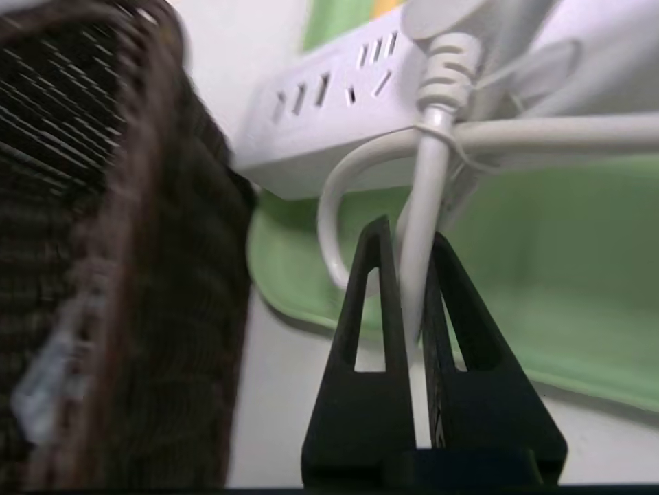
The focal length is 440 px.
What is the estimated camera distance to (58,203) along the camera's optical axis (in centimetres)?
27.9

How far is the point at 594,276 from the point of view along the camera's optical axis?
0.143 metres

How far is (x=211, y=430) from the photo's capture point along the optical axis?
188mm

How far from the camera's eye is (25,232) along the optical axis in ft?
0.875

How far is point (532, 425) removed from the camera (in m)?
0.065

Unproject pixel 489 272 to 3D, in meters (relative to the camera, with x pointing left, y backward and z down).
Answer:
(-0.060, -0.161, 0.009)

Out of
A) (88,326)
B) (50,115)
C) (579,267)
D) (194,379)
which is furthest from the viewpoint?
(50,115)

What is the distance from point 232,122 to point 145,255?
0.491 feet

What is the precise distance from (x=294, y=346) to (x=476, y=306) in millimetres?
124

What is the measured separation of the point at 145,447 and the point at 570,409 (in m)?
0.139

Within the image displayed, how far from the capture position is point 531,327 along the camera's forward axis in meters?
0.149

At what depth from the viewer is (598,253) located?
0.145 metres

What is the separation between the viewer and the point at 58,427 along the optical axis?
115mm

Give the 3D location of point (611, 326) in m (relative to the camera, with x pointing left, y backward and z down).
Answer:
(-0.093, -0.137, 0.026)

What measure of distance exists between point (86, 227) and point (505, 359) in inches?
10.58

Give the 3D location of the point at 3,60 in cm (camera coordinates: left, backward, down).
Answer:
(13.2, -19.0, -7.6)

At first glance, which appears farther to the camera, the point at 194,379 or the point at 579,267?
the point at 194,379

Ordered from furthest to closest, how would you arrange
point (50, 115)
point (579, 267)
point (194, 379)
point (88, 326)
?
point (50, 115) > point (194, 379) > point (579, 267) > point (88, 326)

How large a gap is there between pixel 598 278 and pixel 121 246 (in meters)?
0.148

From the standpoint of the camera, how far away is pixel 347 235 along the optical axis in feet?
0.638

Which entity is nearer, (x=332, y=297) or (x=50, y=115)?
(x=332, y=297)

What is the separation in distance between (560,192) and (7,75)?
0.759ft

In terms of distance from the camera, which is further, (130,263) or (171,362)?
(171,362)
